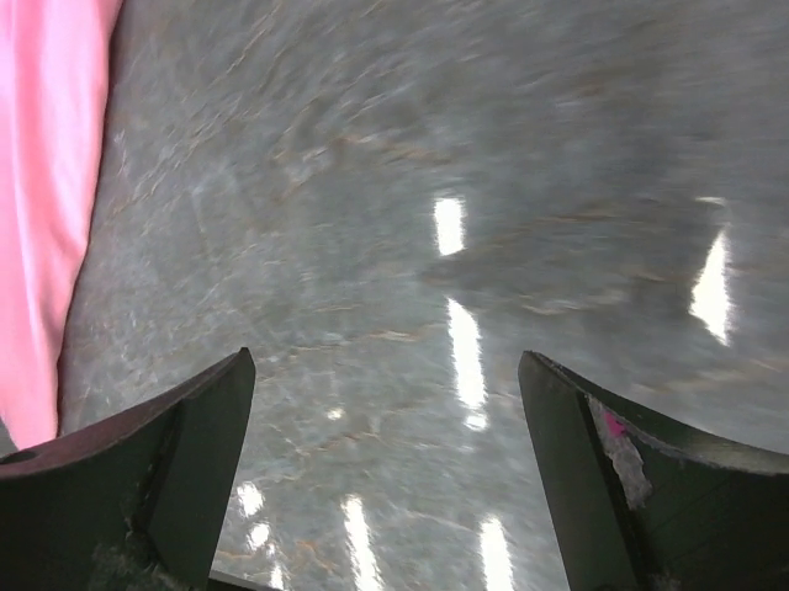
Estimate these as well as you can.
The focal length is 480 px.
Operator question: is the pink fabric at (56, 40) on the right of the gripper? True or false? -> False.
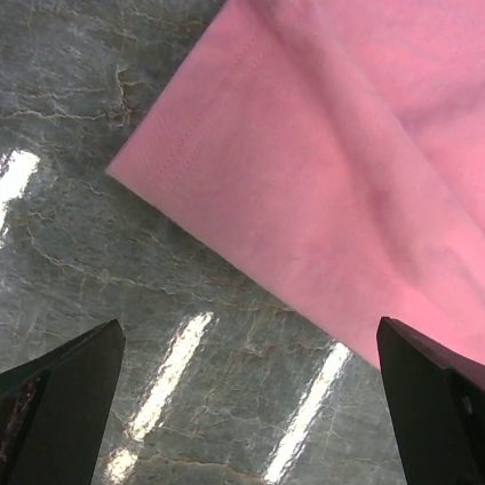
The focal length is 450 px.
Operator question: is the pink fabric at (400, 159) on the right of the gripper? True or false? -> True.
